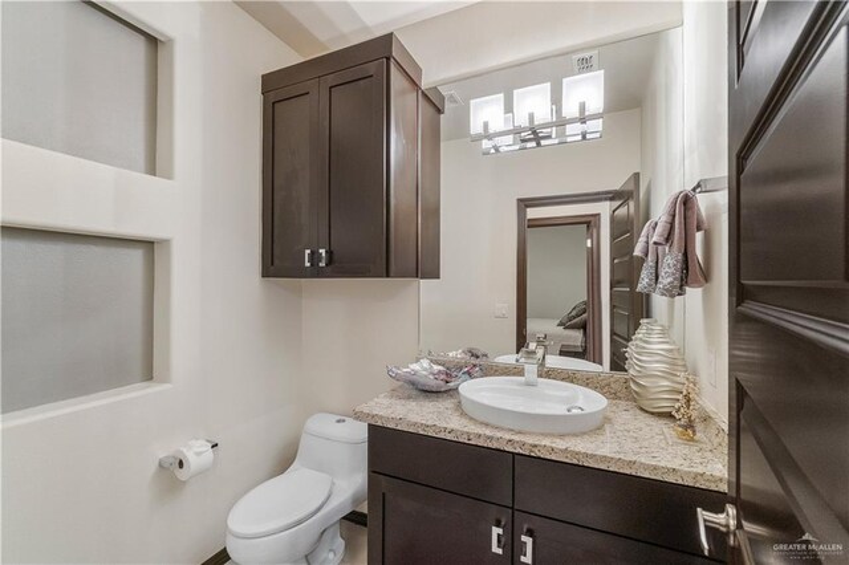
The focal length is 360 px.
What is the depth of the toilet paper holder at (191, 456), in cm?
150.4
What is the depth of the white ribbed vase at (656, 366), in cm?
126.9
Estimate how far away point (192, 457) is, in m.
1.516
